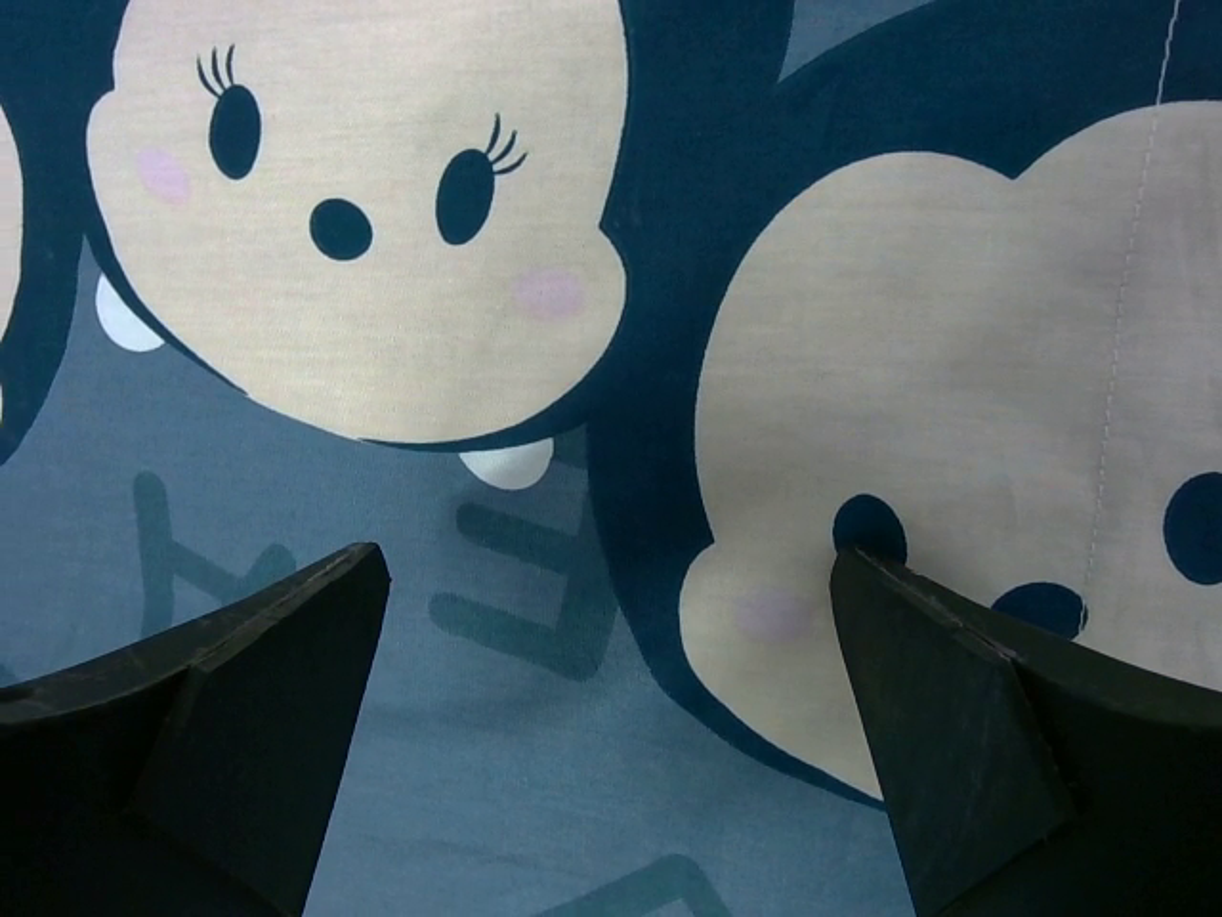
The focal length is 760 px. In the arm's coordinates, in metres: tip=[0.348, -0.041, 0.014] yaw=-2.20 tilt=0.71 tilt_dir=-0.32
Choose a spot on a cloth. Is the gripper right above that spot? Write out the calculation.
Cloth: at (478, 763)
Spot straight below the gripper: (619, 544)
Gap right in the picture ≈ -0.035 m
Gap up in the picture ≈ -0.057 m
Picture right, in the arm's axes = (cos(yaw), sin(yaw)) = (cos(-2.20), sin(-2.20)) = (-0.589, -0.808)
Picture up, in the arm's axes = (-sin(yaw), cos(yaw)) = (0.808, -0.589)
Move = gap right * picture right + gap up * picture up = -0.035 * (-0.589, -0.808) + (-0.057) * (0.808, -0.589) = (-0.025, 0.062) m
Target = tip + move = (0.348, -0.041) + (-0.025, 0.062) = (0.323, 0.021) m
Distance to move = sqrt((-0.025)^2 + 0.062^2) = 0.067 m
Lined up (within 0.02 m)? 0.067 >= 0.02, so no
